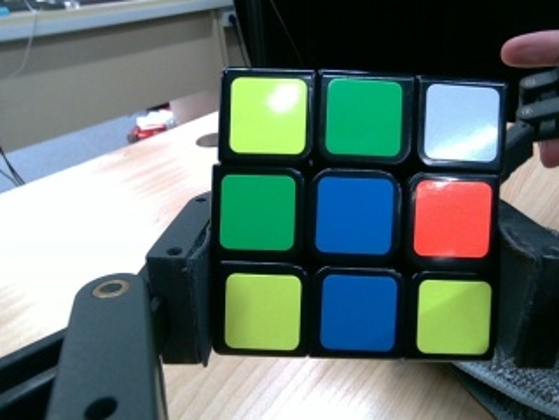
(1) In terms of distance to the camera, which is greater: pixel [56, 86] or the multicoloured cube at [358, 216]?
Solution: pixel [56, 86]
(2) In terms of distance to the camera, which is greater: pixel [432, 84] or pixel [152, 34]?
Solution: pixel [152, 34]
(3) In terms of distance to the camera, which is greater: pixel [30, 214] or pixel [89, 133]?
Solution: pixel [89, 133]
